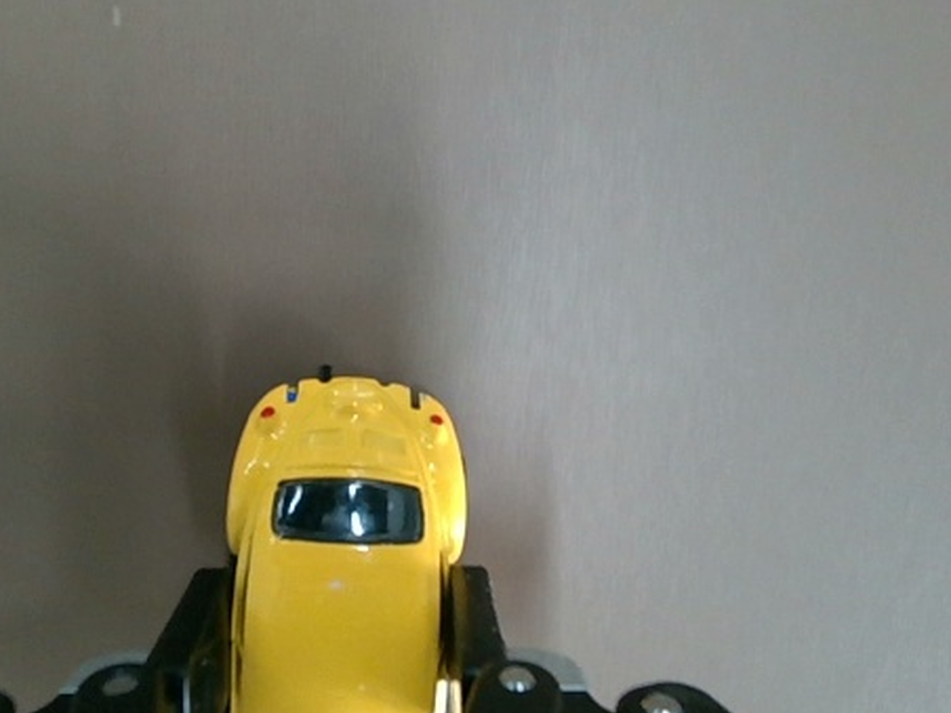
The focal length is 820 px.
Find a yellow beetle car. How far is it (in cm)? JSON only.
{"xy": [348, 489], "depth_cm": 13.1}
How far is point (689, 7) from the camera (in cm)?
16.7
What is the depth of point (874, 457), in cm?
16.9
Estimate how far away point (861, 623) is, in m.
0.170
